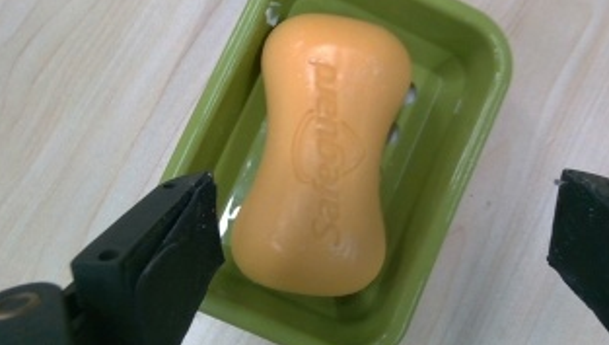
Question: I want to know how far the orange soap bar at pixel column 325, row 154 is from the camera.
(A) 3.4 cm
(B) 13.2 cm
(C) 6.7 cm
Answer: (B)

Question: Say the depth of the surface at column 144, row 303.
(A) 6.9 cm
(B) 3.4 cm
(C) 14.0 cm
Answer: (A)

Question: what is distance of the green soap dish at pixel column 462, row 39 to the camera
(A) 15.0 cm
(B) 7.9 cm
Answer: (A)

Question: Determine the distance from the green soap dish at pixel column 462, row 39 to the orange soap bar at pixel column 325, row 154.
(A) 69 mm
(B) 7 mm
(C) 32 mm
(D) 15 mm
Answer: (A)

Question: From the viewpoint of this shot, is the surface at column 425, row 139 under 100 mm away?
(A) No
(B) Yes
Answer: (A)

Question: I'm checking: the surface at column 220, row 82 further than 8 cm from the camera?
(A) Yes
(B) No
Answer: (A)

